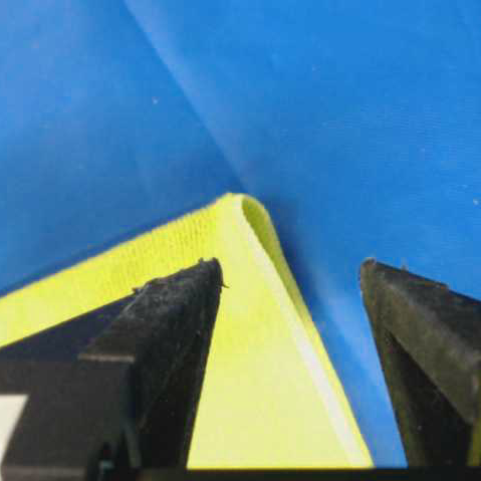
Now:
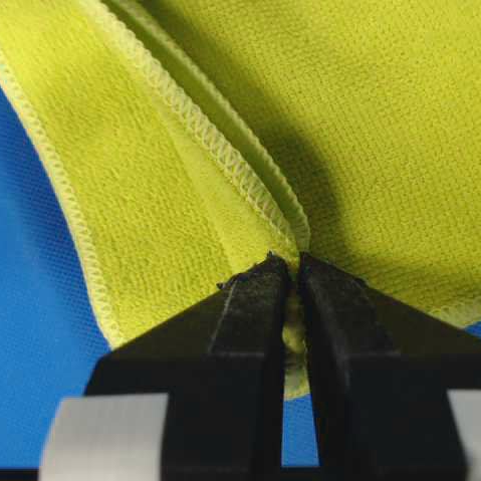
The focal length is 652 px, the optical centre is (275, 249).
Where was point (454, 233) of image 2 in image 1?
out of view
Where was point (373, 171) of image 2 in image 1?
out of view
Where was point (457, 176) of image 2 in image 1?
out of view
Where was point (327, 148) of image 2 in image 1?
out of view
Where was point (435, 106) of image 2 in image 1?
out of view
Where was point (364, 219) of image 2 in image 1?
out of view
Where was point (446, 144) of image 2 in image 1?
out of view
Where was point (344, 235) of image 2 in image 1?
out of view
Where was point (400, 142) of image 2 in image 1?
out of view
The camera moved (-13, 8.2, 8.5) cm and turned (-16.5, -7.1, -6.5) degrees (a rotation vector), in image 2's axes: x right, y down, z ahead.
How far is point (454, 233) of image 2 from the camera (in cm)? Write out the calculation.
Same point in image 1: out of view, so can't triangulate
Depth by eye ≈ 16.8 cm
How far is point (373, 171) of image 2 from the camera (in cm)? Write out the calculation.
Same point in image 1: out of view, so can't triangulate
Depth by eye ≈ 16.9 cm
